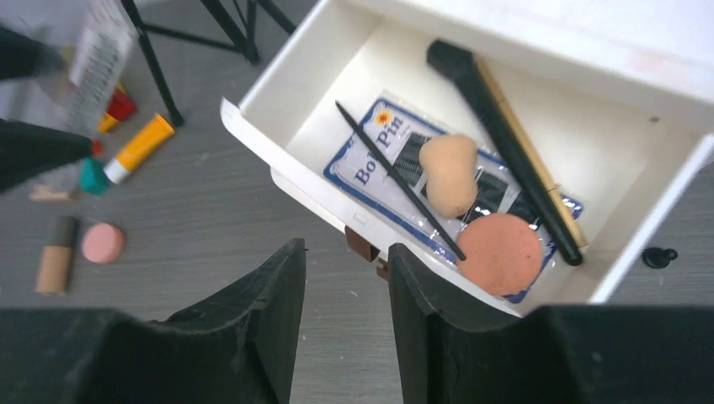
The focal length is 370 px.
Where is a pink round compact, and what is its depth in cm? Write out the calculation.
Location: (103, 243)
Edge pixels: (96, 263), (109, 223)
Size in the image = sqrt((109 - 96)^2 + (263 - 223)^2) = 42 px
Actual size ≈ 5.6 cm
Distance = focal length * actual size / size in the image = 370 * 5.6 / 42 = 49.3 cm
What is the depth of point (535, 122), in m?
0.254
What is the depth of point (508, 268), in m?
0.227
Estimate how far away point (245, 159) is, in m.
0.506
